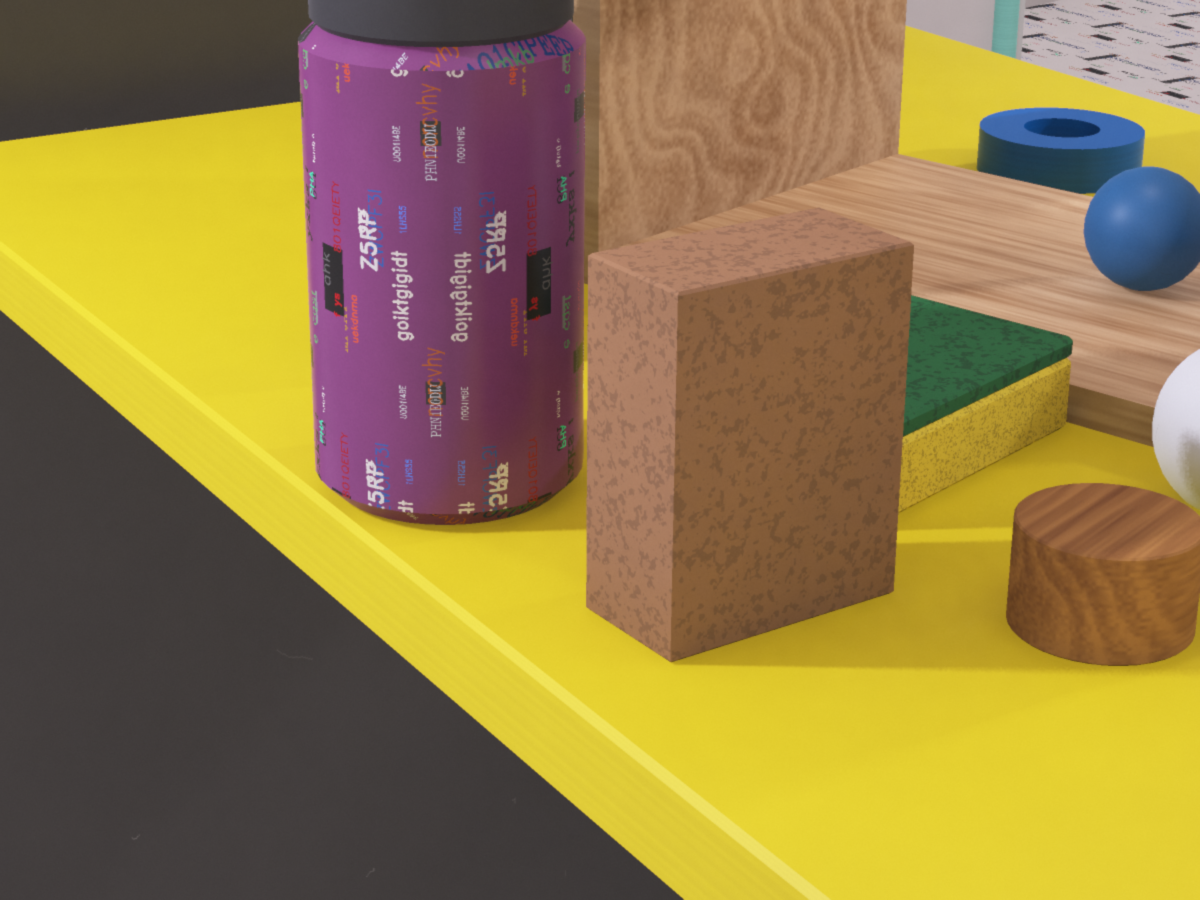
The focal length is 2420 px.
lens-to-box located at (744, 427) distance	59.4 cm
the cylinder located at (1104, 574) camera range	59.6 cm
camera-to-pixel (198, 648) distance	124.4 cm
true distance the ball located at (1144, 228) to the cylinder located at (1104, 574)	25.0 cm
